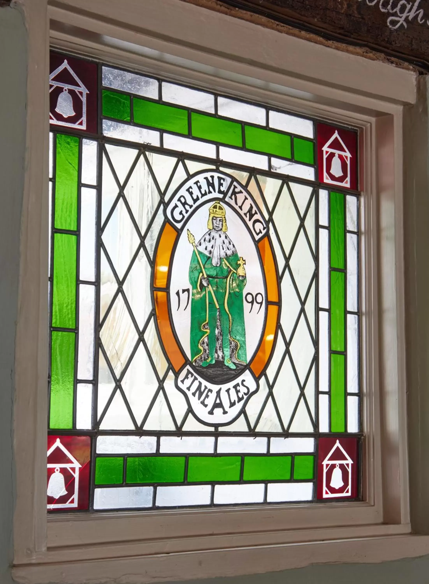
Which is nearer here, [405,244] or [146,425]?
[146,425]

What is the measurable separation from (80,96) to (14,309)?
509mm

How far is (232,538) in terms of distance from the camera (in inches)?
58.4

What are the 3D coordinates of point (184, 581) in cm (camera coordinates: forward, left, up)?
(137, 6, -58)

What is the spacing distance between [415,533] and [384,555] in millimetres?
141

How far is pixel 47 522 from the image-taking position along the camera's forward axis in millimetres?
1313

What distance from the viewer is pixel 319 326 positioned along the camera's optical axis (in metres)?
1.76

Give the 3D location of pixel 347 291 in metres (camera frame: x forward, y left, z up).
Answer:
(1.83, -0.35, 0.00)

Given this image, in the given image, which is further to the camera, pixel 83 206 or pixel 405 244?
pixel 405 244

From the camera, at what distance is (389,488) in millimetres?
1769

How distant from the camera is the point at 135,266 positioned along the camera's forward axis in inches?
60.1

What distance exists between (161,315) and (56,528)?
19.5 inches

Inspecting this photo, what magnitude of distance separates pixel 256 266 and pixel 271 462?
0.47 m

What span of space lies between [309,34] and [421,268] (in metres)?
0.67

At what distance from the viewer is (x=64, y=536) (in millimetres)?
1338

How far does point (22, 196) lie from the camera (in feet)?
4.25

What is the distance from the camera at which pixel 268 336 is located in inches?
66.3

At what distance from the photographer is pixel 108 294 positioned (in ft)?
4.85

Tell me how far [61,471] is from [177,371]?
13.2 inches

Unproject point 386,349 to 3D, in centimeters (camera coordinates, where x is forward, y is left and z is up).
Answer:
(182, -46, -15)
